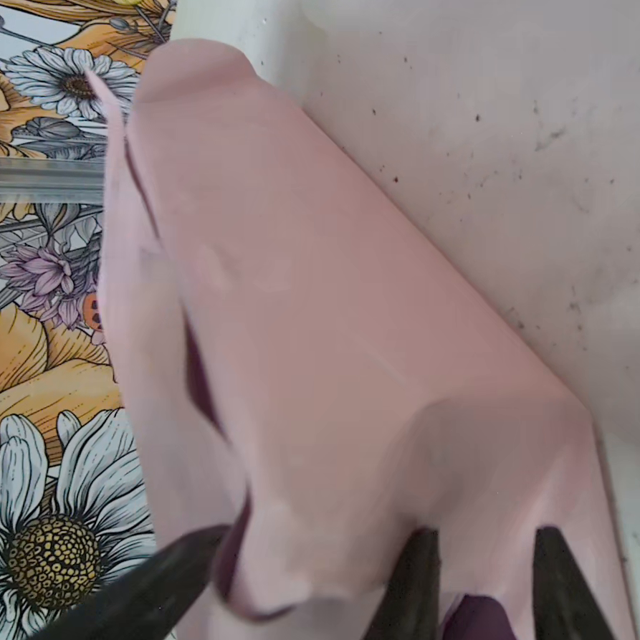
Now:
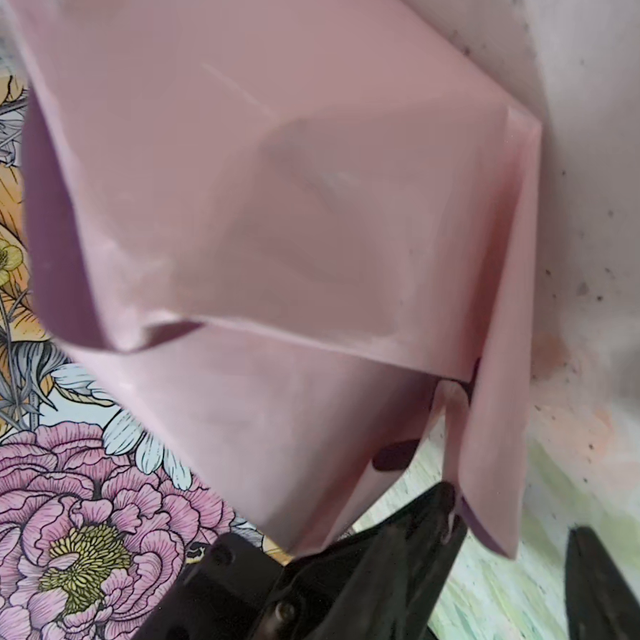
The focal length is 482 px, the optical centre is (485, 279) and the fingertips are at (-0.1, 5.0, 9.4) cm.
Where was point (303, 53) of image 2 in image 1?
[425, 339]
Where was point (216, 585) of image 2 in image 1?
out of view
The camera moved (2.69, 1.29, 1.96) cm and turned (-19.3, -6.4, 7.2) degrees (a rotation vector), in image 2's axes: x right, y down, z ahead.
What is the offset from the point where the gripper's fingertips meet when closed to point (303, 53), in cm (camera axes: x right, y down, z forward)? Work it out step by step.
Match in image 1: (425, 339)
Lens distortion: small
With the camera's turn undone = (425, 339) rotated by (19.3, 6.4, -7.2) degrees = (477, 179)
Parallax in x = 477 − 303 = 174 px
Pixels from centre = 477 − 485 = -8 px
Depth = (focal length × move right − pixels from centre × move ahead) / parallax = (482 × 2.69 − (-8) × 1.96) / 174 = (1296.58 − (-15.68)) / 174 = 1312.26 / 174 = 7.5 cm
Right of the camera ≈ -2.9 cm
Down from the camera ≈ -3.3 cm
From the fingertips = (right, down, depth) − fingertips = (-2.9, -3.3, 7.5) − (-0.1, 5.0, 9.4) = (-2.8, -8.3, -1.9) cm
Between the fingers? no
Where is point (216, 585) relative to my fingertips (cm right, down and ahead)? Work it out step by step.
Match in image 1: out of view, so can't triangulate
Estimated depth ≈ 15.6 cm
Right of the camera ≈ -8.7 cm
Down from the camera ≈ 9.2 cm
From the fingertips = (right, down, depth) − fingertips = (-8.7, 9.2, 15.6) − (-0.1, 5.0, 9.4) = (-8.6, 4.2, 6.2) cm
Between the fingers? no
